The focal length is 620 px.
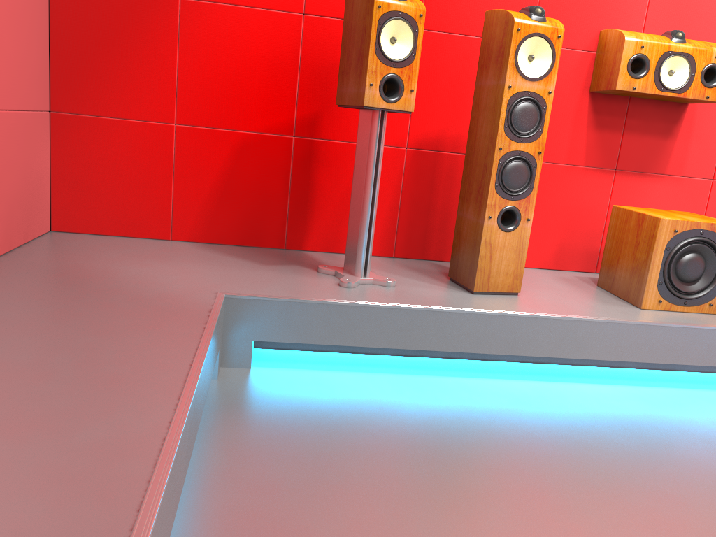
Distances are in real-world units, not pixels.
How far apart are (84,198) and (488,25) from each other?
1785 millimetres

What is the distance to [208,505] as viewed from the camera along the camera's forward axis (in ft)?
4.39

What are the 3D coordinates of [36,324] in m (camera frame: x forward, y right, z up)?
(1.58, -0.82, -0.14)

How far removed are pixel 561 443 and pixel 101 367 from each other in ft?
4.13

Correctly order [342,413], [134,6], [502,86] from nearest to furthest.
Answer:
[342,413] → [502,86] → [134,6]

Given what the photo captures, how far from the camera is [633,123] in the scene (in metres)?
2.85

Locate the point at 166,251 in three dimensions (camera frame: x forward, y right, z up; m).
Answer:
(2.52, -0.78, 0.07)

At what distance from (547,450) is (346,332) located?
2.40 feet

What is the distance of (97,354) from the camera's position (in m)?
1.43

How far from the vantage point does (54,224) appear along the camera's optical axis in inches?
104

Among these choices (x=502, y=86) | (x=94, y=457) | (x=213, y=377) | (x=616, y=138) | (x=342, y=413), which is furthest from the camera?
(x=616, y=138)

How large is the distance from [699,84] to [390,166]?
1339 millimetres

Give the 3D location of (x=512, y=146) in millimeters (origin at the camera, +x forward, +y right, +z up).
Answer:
(2244, 558, 442)

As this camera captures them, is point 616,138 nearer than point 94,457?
No

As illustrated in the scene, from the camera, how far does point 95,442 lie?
1068mm

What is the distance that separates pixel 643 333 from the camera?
2222mm

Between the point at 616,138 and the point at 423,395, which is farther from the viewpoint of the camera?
the point at 616,138

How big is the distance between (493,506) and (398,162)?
1679mm

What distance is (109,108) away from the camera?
257cm

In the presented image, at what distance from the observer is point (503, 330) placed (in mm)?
2154

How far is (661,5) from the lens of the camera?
8.99 ft

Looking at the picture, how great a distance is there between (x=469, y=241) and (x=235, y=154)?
1.07 m

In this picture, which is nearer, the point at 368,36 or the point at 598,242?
the point at 368,36
